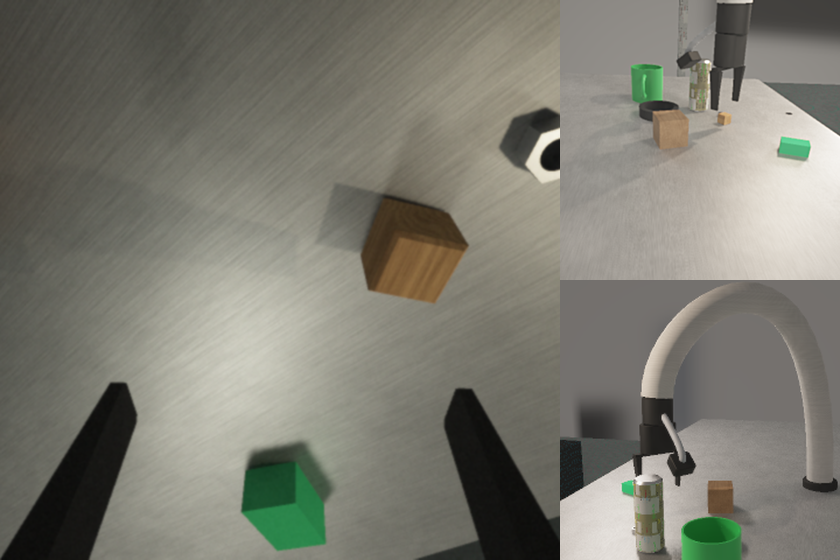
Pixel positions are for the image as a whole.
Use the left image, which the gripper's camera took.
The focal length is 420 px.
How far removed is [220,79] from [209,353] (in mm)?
116

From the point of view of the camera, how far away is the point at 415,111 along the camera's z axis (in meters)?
0.12

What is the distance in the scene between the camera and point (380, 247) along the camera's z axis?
13.3 cm

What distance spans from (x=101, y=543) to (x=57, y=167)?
0.990 feet

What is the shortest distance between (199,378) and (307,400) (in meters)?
0.06

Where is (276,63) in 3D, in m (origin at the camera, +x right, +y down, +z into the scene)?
(-0.001, -0.061, 0.118)

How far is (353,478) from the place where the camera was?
0.26 meters

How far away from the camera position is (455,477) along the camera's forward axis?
0.25m

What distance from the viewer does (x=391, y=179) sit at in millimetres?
137

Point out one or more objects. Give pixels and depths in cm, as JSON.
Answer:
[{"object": "block", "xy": [411, 251], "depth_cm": 12.6}]

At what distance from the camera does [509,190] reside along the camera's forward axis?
138mm

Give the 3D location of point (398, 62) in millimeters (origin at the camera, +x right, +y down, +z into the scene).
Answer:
(33, -61, 117)

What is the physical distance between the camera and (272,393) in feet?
0.68

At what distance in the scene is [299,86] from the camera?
121 mm

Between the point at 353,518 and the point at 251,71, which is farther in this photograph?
the point at 353,518

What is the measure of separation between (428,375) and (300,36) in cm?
15.2

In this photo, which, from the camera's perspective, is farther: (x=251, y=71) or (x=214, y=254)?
(x=214, y=254)
